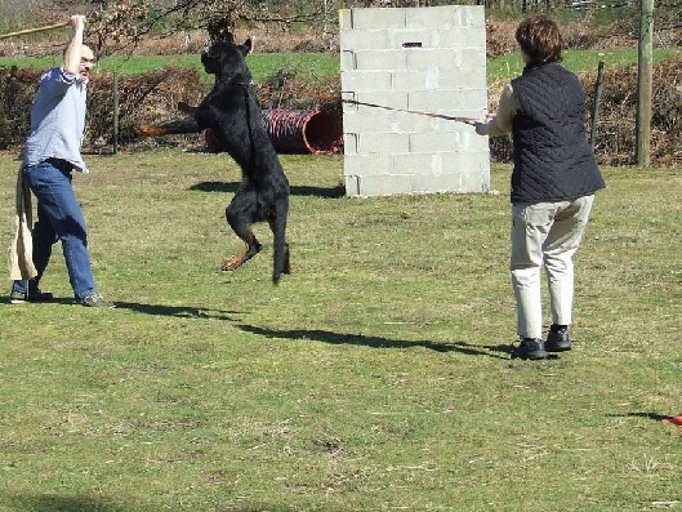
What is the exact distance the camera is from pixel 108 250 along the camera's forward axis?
12.9m

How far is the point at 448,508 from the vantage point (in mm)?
5163

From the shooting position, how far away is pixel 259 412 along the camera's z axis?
6.80 m

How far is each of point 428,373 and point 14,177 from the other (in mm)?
14488

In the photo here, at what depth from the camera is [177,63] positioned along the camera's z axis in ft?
98.7

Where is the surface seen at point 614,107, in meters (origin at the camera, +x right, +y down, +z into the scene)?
(4.48, -2.43, 21.73)

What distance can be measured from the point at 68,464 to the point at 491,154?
55.3 ft

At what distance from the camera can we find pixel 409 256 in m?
12.3

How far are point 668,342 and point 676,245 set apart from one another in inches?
169

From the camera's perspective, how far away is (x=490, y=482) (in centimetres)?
552

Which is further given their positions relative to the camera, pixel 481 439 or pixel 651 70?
pixel 651 70

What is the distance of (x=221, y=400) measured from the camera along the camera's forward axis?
23.2 feet

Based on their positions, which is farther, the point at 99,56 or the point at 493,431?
the point at 99,56

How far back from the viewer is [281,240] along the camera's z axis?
9233 mm

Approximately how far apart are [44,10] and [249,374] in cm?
1873

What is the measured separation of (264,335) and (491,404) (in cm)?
234

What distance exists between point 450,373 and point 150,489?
261 centimetres

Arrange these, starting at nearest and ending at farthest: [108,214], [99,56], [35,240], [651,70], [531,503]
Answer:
[531,503]
[35,240]
[108,214]
[651,70]
[99,56]

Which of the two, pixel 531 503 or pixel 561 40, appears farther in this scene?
pixel 561 40

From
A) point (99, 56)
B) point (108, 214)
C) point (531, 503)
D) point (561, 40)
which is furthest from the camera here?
point (99, 56)

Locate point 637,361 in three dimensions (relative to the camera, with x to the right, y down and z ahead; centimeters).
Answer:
(175, 62, 784)

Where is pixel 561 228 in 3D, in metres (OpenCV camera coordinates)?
(1.29, -0.16, 7.77)

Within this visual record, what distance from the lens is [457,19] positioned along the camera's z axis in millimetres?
16496
